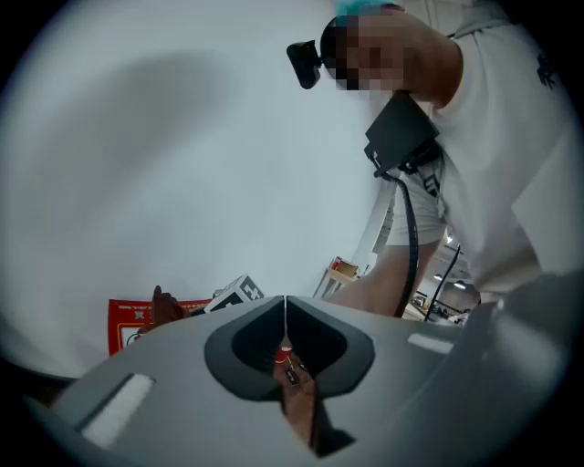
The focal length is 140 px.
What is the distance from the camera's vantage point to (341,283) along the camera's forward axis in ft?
3.35
